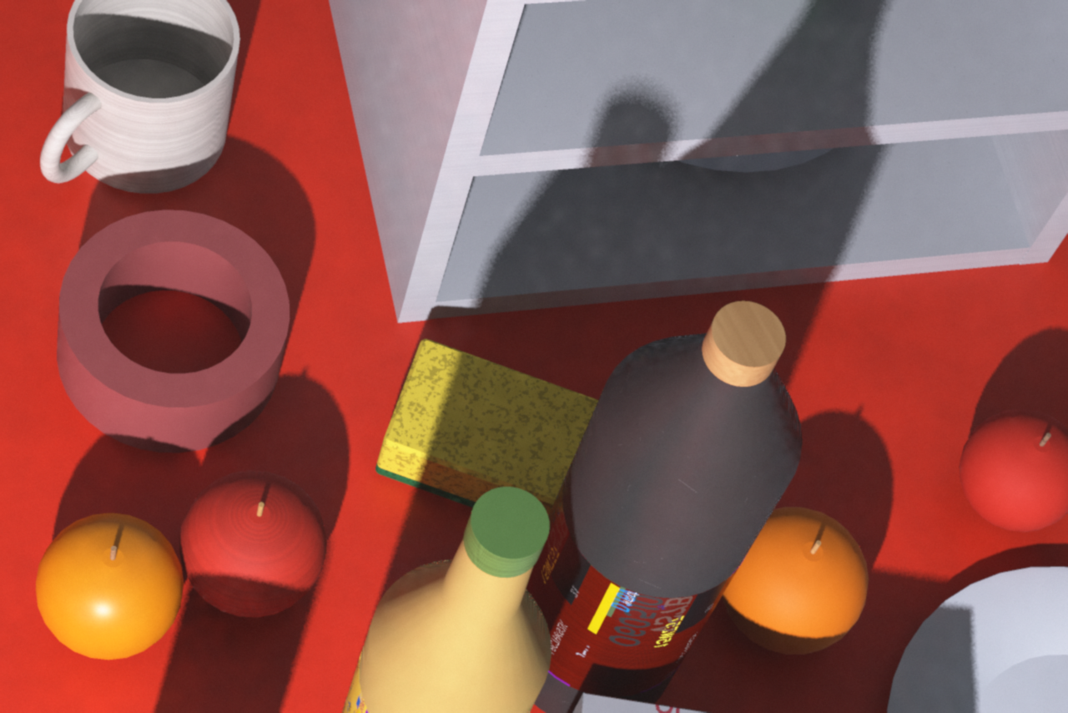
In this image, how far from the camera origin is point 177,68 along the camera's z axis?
1.395 metres

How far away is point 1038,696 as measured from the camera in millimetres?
1303

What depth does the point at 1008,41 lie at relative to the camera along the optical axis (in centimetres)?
131.6

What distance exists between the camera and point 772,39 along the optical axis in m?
1.287

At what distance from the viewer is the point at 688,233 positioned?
1387mm

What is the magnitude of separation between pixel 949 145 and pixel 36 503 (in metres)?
0.551

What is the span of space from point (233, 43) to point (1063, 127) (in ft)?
1.405

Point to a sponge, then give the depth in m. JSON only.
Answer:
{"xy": [481, 428], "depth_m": 1.284}

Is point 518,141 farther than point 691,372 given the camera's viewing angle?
Yes

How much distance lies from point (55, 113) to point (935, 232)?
0.484 meters

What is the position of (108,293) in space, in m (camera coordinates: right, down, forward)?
(-0.215, -0.032, 1.294)

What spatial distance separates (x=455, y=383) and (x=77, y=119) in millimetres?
231

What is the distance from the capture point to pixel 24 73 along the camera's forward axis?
137.9 centimetres

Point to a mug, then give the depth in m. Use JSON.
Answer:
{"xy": [145, 67], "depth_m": 1.391}

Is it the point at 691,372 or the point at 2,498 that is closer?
the point at 691,372

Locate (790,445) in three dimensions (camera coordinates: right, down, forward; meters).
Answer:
(0.107, 0.037, 1.065)

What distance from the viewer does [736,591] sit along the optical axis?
1256mm

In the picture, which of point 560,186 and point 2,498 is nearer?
point 2,498

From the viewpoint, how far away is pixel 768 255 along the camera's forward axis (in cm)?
139.0
